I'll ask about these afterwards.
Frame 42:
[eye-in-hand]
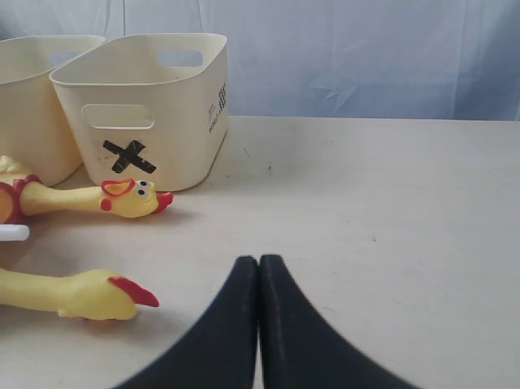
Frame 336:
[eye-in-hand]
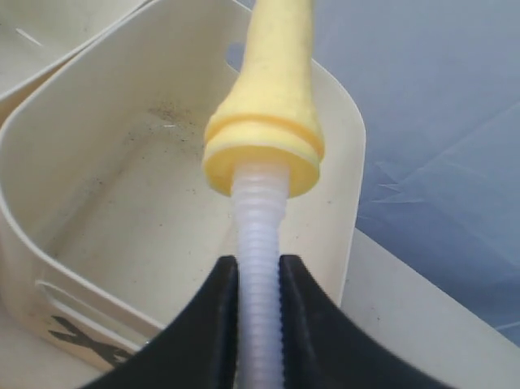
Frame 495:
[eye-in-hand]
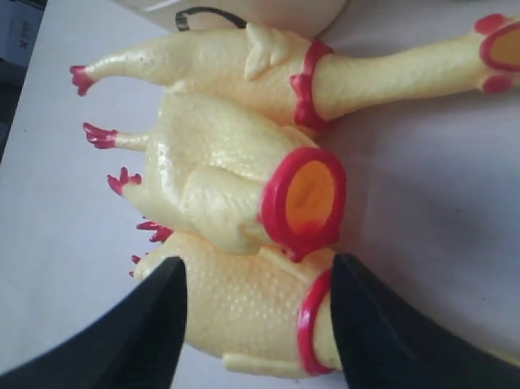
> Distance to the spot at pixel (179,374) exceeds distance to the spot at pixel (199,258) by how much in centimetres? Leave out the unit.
9
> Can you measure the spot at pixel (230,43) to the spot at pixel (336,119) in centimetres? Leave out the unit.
9
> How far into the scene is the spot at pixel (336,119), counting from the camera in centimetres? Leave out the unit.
27
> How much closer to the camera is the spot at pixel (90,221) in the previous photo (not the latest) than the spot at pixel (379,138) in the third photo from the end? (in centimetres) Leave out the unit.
29
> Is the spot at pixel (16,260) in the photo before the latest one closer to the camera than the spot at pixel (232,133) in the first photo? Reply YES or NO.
YES
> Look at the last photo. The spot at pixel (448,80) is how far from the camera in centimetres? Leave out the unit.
19
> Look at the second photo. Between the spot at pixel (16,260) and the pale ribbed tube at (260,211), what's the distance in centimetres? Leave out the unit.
11
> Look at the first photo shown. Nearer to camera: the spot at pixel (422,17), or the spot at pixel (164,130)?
spot at pixel (164,130)
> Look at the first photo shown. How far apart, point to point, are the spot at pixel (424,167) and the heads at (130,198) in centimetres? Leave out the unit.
37
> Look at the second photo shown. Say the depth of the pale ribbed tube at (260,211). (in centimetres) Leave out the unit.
11
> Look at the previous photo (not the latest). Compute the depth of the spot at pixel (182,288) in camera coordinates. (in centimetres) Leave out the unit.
32
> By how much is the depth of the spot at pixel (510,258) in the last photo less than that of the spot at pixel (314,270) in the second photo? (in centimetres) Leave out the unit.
5
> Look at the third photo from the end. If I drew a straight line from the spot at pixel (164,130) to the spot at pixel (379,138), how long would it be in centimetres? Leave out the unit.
33
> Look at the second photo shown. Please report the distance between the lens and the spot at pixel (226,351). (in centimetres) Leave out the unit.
8
